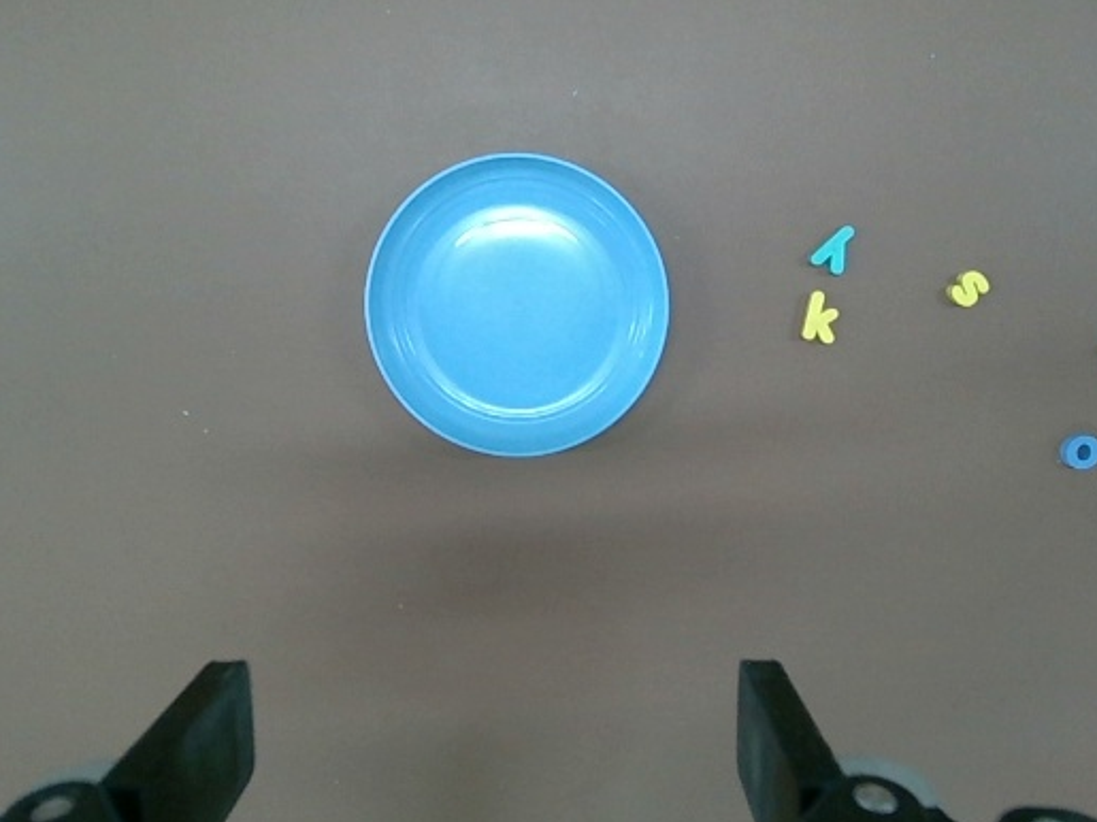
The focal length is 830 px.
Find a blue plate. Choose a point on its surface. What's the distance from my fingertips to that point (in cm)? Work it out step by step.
Where the fingertips would meet: at (497, 679), depth ~ 16.4 cm
Blue plate: at (516, 309), depth ~ 55.5 cm
Forward = object depth - fingertip depth = 55.5 - 16.4 = 39.1 cm
Right of the fingertips ~ -1.2 cm
Down from the fingertips ~ -10.1 cm
Total distance = sqrt(forward**2 + right**2 + down**2) = sqrt(39.1**2 + (-1.2)**2 + (-10.1)**2) = 40.4 cm
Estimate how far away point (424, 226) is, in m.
0.541
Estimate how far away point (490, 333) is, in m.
0.557
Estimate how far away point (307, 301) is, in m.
0.558
